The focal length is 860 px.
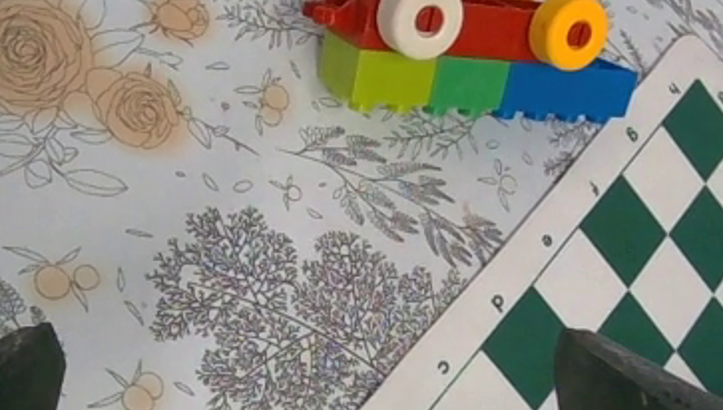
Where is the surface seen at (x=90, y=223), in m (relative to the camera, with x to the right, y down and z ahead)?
(-0.091, 0.006, 0.280)

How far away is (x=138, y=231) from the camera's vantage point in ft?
0.943

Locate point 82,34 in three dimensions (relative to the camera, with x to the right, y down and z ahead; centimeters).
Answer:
(-9.6, -5.8, 29.1)

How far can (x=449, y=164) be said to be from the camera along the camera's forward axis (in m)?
0.350

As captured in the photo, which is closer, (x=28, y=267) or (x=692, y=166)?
(x=28, y=267)

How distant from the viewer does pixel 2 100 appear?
0.275 m

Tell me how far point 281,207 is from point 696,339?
20.5cm

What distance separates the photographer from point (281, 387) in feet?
0.983

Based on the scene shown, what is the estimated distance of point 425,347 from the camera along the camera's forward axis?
32.7 cm

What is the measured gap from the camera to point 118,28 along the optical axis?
298 millimetres

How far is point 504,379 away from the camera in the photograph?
34.1cm

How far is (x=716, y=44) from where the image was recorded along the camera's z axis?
0.438 metres

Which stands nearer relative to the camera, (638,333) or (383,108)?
(383,108)

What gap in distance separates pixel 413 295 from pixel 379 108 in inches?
2.93

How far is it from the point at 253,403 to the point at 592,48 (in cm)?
17.8

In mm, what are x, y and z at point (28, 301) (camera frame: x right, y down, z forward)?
(-107, 31, 267)

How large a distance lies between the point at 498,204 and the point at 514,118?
0.039 meters

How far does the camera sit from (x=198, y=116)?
0.305m

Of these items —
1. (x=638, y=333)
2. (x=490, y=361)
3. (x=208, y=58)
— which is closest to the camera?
(x=208, y=58)

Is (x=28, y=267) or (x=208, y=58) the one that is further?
(x=208, y=58)

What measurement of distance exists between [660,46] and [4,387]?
0.370m

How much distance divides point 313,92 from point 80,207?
0.099 meters

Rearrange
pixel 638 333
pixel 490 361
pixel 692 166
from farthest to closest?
pixel 692 166 > pixel 638 333 > pixel 490 361
